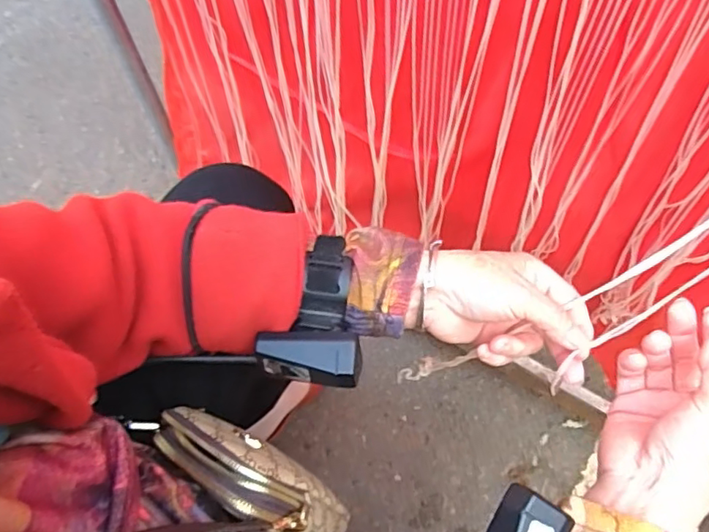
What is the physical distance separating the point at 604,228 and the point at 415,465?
39.7 centimetres

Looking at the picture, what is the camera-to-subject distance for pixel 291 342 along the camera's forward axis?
37.8 centimetres

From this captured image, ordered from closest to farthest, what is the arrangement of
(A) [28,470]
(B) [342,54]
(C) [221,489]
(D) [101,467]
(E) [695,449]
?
(A) [28,470] → (D) [101,467] → (E) [695,449] → (C) [221,489] → (B) [342,54]

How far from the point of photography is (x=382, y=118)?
586mm

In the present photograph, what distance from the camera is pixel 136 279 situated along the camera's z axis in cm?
36.2

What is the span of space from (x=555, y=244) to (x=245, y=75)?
1.906ft

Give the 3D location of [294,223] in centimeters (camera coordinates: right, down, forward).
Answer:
(-4.1, -2.8, 39.5)

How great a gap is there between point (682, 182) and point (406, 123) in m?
0.248

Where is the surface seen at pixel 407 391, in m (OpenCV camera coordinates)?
(0.076, 0.181, 0.815)

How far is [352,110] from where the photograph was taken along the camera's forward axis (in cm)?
62.1

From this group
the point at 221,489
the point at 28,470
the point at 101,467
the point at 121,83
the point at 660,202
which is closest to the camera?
the point at 28,470

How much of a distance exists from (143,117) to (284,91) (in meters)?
0.599

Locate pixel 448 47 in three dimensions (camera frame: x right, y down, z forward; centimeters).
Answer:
(7.8, -18.2, 50.7)

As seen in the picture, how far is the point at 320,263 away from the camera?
38.5 centimetres

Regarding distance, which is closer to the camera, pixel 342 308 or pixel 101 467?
pixel 101 467

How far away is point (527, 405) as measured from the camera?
0.800 metres

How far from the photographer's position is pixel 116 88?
3.834 ft

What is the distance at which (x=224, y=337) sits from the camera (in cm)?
38.7

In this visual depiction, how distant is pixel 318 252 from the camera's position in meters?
0.392

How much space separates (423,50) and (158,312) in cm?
32.0

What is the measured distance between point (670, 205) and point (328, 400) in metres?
0.500

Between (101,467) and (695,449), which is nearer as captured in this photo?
(101,467)
